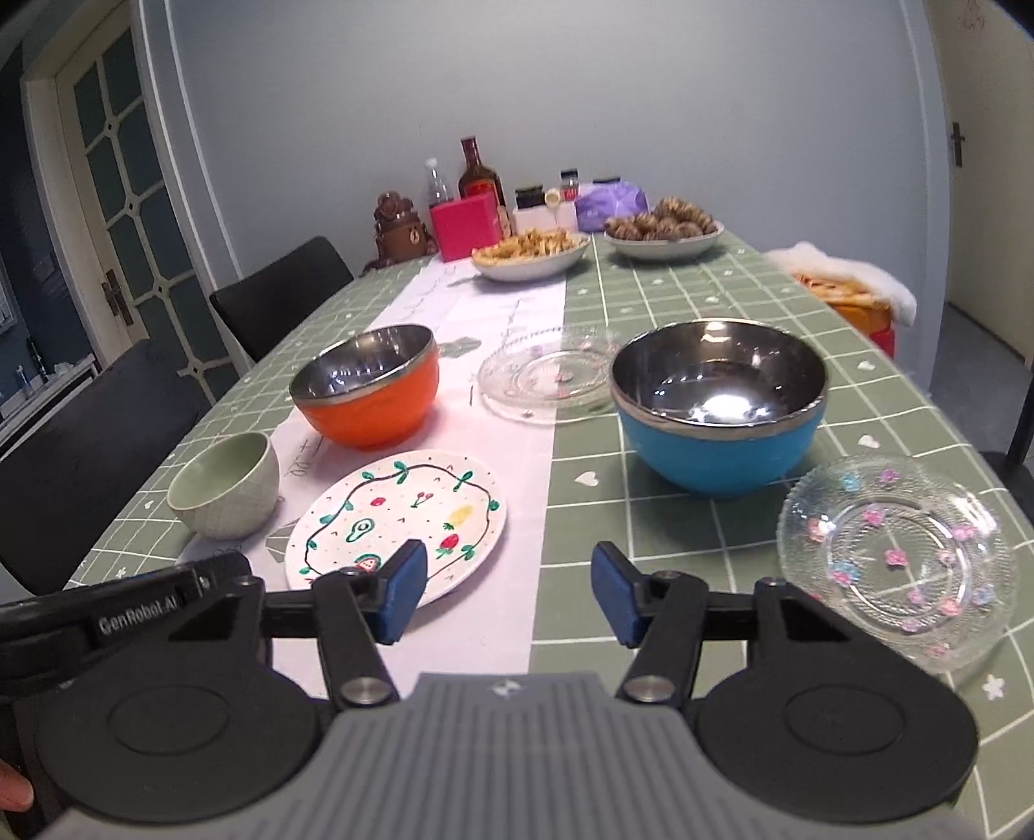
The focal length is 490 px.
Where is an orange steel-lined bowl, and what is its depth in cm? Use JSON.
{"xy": [369, 388], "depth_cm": 33.2}
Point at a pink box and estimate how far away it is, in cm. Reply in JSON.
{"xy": [466, 227], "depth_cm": 89.7}
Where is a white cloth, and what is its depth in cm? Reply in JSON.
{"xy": [862, 274], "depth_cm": 79.6}
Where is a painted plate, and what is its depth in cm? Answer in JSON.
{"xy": [401, 511], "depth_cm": 31.2}
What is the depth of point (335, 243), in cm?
116.7
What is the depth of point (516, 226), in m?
1.017
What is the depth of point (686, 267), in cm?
61.8
